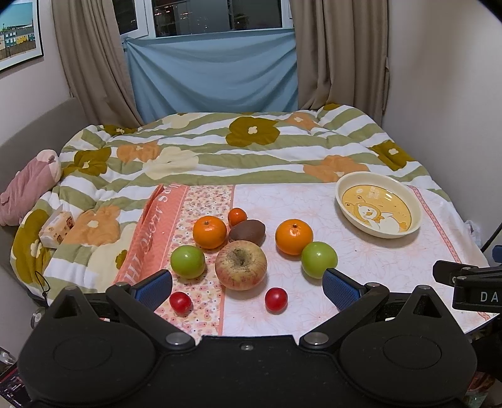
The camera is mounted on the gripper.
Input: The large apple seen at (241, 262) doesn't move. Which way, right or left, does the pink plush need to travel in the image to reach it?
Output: Right.
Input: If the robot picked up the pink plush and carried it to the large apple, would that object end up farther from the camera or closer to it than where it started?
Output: Closer.
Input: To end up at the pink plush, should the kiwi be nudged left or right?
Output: Left.
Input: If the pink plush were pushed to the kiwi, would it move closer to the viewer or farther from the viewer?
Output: Closer.
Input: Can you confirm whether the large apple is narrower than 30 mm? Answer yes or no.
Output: No.
